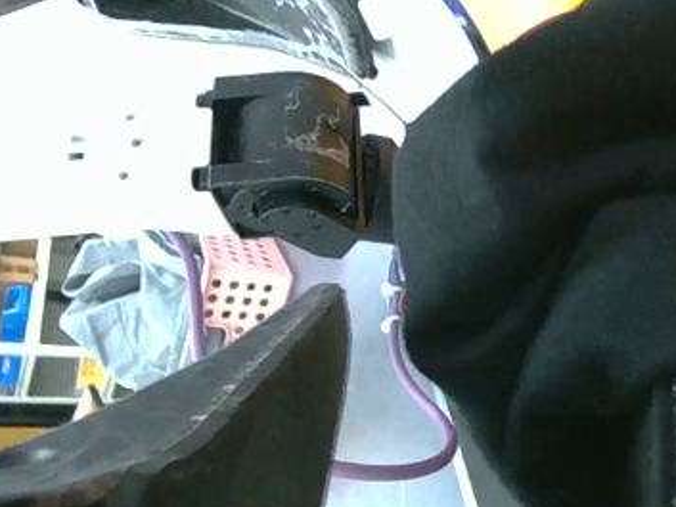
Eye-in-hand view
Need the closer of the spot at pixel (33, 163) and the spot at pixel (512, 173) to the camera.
spot at pixel (512, 173)
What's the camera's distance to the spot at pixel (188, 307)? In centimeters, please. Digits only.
77.8
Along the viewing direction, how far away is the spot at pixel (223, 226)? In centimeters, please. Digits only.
44.6
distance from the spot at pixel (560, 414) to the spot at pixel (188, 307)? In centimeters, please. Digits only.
68.3
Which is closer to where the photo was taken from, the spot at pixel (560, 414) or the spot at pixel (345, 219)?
spot at pixel (560, 414)
